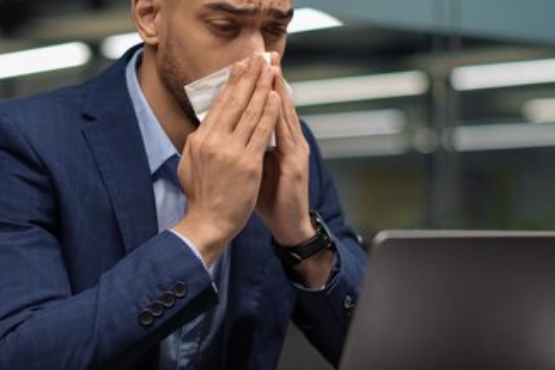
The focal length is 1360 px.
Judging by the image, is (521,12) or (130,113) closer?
(130,113)

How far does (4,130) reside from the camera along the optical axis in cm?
196

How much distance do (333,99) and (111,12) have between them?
2.73 feet

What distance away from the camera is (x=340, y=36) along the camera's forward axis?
4.47 m

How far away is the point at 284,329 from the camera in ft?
6.90

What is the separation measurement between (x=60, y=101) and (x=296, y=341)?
21.6 inches

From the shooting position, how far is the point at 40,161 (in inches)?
76.5

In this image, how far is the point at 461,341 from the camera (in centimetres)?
134

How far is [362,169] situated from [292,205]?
103 inches

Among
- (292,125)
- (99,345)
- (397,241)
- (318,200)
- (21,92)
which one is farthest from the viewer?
(21,92)

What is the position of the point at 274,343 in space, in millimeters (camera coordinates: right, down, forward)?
(-5, 244, 2090)

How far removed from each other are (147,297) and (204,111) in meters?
0.39

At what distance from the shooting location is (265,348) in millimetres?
2078

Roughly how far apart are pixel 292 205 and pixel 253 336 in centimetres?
26

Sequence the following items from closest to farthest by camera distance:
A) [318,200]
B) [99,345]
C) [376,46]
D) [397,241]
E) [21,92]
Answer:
[397,241], [99,345], [318,200], [21,92], [376,46]

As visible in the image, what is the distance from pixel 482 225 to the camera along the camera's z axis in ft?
15.7

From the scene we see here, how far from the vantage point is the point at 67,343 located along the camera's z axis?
1623mm

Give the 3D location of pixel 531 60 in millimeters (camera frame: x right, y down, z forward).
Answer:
(907, -445, 4847)

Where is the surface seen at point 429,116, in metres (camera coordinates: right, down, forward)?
(0.53, -0.24, 4.70)

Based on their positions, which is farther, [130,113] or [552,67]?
[552,67]

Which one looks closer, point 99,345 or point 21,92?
point 99,345

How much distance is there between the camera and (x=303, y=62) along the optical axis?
14.4 feet

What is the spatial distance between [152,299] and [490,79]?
3290 millimetres
